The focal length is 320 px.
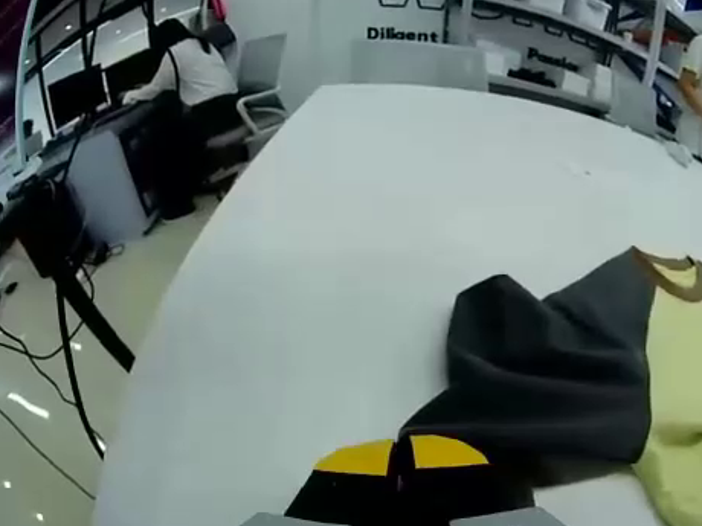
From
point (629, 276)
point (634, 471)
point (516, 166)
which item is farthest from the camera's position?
point (516, 166)

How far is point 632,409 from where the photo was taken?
0.117m

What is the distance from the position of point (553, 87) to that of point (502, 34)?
2.329 feet

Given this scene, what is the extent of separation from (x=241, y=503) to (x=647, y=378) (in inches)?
9.73

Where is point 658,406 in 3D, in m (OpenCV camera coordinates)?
(0.188, 0.085, 0.116)

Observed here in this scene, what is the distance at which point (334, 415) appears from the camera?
150 mm

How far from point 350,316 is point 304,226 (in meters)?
0.109

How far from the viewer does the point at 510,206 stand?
0.295 meters

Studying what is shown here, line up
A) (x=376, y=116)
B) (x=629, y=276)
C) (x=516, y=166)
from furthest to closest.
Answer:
1. (x=376, y=116)
2. (x=516, y=166)
3. (x=629, y=276)

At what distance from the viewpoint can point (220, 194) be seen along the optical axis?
1925 mm

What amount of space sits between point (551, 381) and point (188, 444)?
7.54 inches

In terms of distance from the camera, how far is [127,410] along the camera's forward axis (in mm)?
149

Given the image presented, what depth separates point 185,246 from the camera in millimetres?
1589

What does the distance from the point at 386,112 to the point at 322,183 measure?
0.323 metres

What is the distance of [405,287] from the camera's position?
0.215 meters

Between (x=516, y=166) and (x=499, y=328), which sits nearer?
(x=499, y=328)

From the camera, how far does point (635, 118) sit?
1.393m

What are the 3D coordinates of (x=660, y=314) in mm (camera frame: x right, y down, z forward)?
(251, 36, 172)

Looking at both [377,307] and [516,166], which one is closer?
[377,307]

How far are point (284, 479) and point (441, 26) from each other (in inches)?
107.78

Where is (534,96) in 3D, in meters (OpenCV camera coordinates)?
(1.320, -1.299, 1.921)

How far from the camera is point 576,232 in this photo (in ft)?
0.860

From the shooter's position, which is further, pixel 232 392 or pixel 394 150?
pixel 394 150
